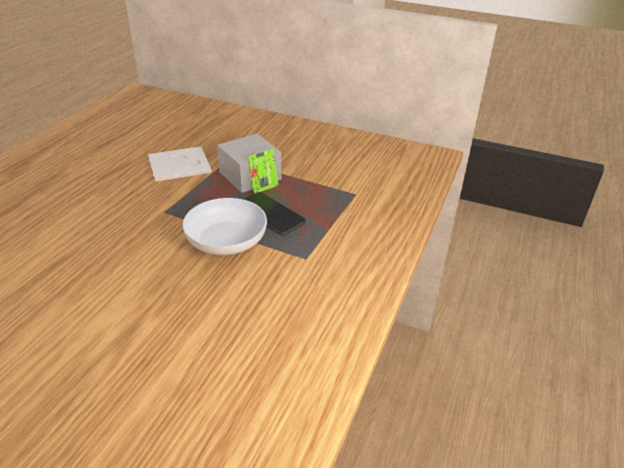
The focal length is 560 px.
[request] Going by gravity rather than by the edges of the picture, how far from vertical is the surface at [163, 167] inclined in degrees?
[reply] 89°
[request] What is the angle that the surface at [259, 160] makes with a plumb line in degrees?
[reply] 13°
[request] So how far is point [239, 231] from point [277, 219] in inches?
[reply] 3.4 inches
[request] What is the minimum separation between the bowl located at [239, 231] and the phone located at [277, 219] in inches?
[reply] 0.7 inches
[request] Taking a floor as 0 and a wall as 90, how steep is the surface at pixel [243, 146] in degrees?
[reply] 0°
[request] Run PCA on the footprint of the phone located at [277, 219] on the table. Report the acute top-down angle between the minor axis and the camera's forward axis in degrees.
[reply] 44°
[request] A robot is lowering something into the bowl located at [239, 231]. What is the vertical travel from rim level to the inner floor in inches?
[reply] 1.6 inches
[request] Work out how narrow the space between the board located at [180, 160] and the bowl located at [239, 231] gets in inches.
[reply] 7.4 inches
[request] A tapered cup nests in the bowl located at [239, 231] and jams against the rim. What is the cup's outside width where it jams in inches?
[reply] 6.2 inches
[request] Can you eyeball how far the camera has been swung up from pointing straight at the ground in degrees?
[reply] 53°
